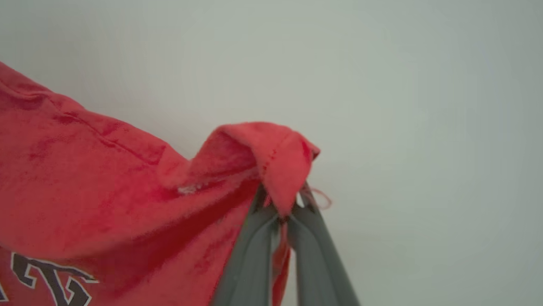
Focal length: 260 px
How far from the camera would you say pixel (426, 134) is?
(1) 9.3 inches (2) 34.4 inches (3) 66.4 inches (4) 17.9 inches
(1) 9.3 inches
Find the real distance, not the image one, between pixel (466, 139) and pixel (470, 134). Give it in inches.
0.3 inches
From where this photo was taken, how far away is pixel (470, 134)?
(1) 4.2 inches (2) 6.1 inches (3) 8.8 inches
(3) 8.8 inches
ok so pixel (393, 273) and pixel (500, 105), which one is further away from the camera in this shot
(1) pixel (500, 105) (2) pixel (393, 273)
(2) pixel (393, 273)
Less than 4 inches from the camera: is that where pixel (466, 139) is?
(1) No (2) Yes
(1) No
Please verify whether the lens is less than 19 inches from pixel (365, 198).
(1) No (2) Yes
(2) Yes
